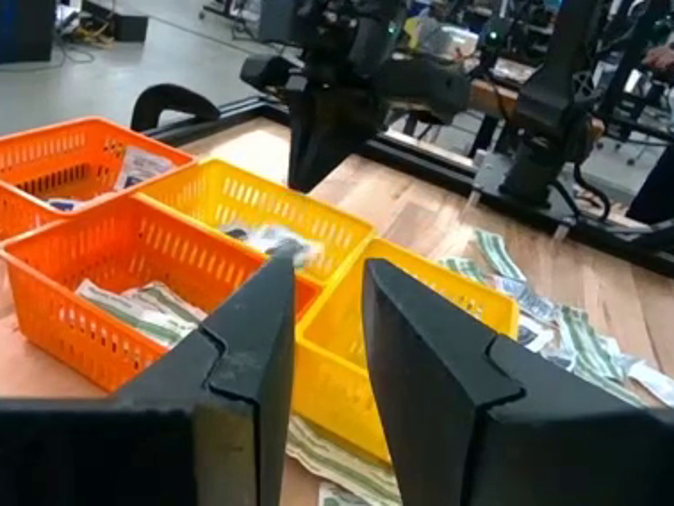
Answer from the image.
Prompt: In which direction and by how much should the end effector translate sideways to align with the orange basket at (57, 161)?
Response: Left by 0.193 metres

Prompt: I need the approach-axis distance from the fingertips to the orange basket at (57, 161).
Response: 0.357 metres

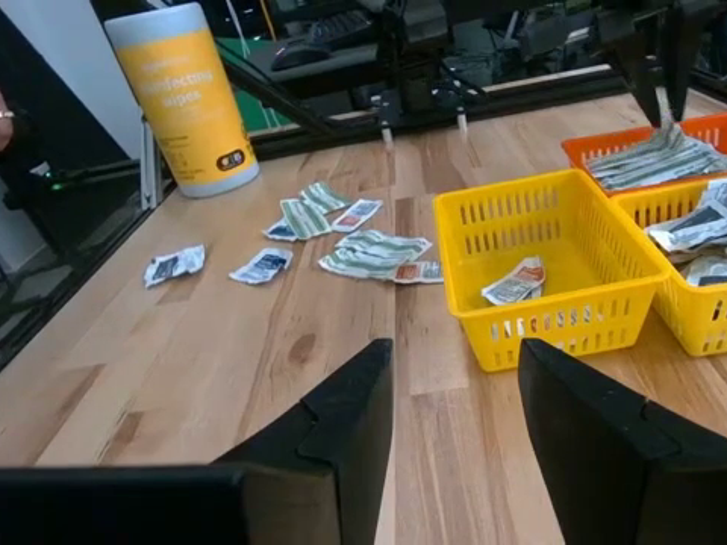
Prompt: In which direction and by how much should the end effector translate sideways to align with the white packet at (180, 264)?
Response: Left by 0.235 metres

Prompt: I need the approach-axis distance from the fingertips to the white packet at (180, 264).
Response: 0.350 metres

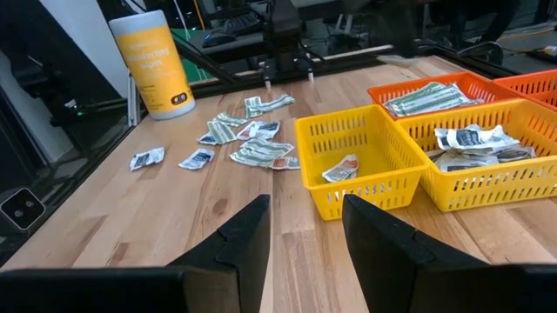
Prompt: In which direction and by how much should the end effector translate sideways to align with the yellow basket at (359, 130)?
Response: Right by 0.091 metres

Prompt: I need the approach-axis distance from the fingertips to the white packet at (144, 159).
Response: 0.349 metres

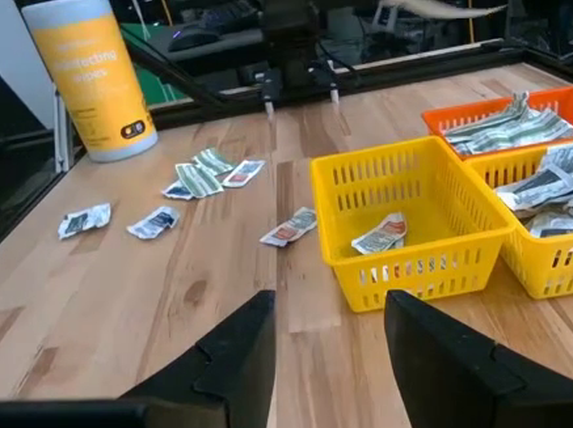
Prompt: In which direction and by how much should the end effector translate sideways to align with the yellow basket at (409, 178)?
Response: Right by 0.091 metres

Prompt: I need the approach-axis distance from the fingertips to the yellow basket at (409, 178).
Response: 0.276 metres

